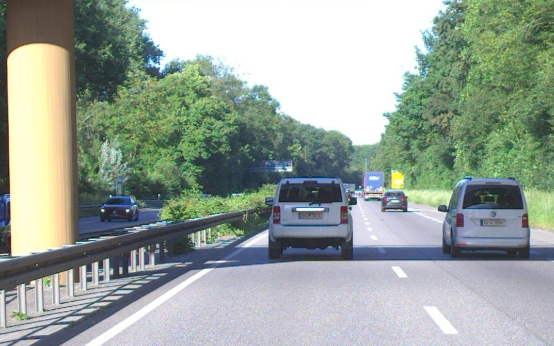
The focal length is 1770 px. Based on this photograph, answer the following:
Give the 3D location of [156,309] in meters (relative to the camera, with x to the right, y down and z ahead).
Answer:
(-1.48, 1.67, 21.80)

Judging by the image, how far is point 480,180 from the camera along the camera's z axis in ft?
127

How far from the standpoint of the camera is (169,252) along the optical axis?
120 feet

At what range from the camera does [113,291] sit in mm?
25807

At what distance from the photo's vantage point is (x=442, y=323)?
19919 millimetres

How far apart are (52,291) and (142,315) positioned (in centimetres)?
220

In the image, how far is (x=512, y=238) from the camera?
37939 millimetres

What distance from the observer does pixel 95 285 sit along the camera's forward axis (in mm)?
26702

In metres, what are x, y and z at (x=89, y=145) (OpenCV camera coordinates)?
(-3.08, -0.45, 29.13)

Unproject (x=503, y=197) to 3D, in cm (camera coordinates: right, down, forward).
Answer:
(487, 53, 3802)

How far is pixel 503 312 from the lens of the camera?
2152 centimetres

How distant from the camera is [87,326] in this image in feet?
63.5

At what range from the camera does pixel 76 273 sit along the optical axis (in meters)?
24.1
